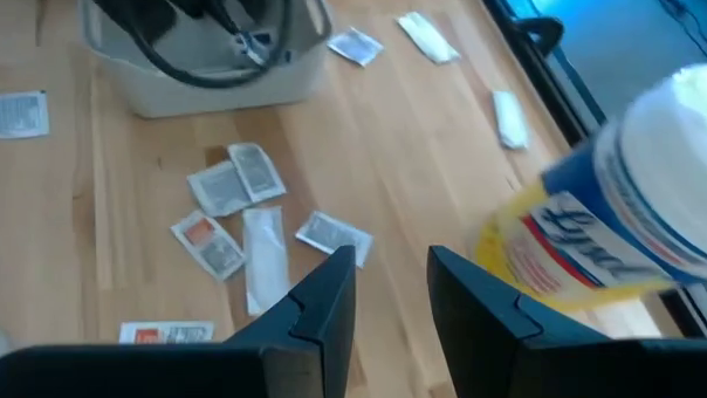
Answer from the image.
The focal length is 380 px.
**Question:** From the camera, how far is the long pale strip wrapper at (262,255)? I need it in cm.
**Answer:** 31.7

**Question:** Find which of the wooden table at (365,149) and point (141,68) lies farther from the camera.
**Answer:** wooden table at (365,149)

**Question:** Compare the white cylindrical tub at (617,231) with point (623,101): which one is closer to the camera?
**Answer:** white cylindrical tub at (617,231)

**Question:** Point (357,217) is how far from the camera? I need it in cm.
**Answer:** 35.1

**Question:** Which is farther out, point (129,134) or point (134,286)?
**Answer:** point (129,134)

